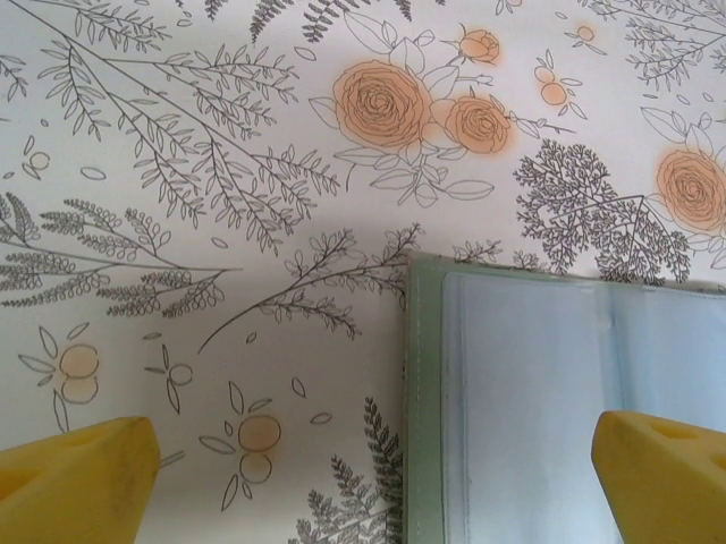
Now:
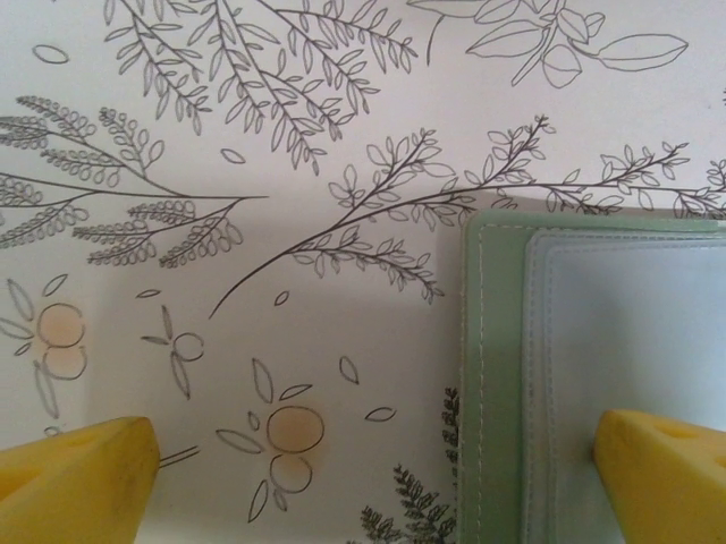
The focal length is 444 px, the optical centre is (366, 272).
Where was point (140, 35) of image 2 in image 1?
[158, 165]
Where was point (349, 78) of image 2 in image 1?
[298, 197]
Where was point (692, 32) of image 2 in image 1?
[495, 180]
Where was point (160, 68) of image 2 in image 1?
[171, 185]
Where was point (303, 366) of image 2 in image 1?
[266, 386]
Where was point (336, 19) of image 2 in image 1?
[289, 162]
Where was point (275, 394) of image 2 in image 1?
[245, 407]
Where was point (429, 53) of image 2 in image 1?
[347, 185]
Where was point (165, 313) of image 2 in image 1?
[164, 350]
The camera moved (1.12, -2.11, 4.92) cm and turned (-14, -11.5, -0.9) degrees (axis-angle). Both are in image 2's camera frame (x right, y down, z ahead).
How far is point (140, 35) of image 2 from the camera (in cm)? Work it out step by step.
Same point in image 1: (158, 165)
Lens distortion: small
Corrected for the turn = (158, 165) rotated by (14, 11.5, 0.9) degrees = (248, 50)
Shift in x = 248 - 140 = 108 px
Pixels from centre = 248 - 366 = -118 px
Depth = (focal length × move right - pixels from centre × move ahead) / shift = (444 × 1.12 - (-118) × 4.92) / 108 = (497.28 - (-580.56)) / 108 = 1077.84 / 108 = 10.0 cm
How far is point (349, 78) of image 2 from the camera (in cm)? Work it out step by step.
Same point in image 1: (298, 197)
Lens distortion: small
Corrected for the turn = (298, 197) rotated by (14, 11.5, 0.9) degrees = (389, 79)
Shift in x = 389 - 349 = 40 px
Pixels from centre = 389 - 366 = 23 px
Depth = (focal length × move right - pixels from centre × move ahead) / shift = (444 × 1.12 - 23 × 4.92) / 40 = (497.28 - 113.16) / 40 = 384.12 / 40 = 9.6 cm
